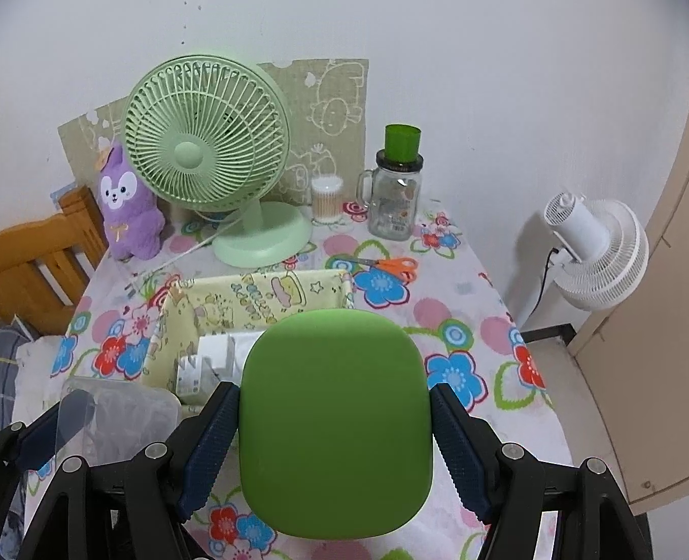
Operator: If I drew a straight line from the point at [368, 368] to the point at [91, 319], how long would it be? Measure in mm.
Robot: About 511 millimeters
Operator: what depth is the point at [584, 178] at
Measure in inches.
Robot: About 24.8 inches
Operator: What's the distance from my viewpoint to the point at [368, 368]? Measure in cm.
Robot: About 11.4 centimeters
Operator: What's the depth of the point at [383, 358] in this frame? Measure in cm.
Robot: About 11.6 centimeters
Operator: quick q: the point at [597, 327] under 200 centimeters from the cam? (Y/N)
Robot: Y
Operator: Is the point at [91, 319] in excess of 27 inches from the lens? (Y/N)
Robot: N
